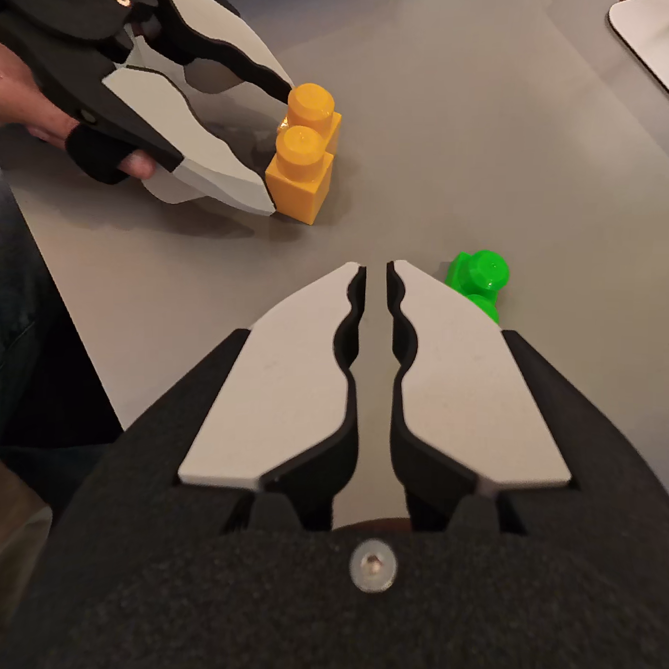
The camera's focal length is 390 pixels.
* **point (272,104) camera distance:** 280 mm
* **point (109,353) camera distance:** 230 mm
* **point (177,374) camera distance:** 232 mm
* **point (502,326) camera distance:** 258 mm
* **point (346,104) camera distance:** 288 mm
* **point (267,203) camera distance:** 220 mm
